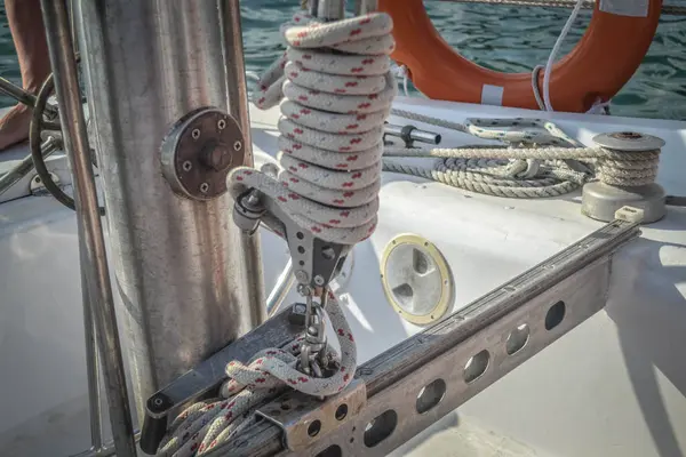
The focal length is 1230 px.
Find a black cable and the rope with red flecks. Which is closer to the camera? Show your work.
Black cable: at (38, 142), depth ≈ 188.2 cm
Rope with red flecks: at (329, 125), depth ≈ 148.4 cm
Comparison: 148.4 < 188.2
Answer: rope with red flecks
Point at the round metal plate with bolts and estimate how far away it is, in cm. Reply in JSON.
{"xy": [202, 153], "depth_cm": 164.4}
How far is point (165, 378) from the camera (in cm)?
173.7
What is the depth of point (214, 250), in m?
1.706
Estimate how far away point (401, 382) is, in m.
1.794
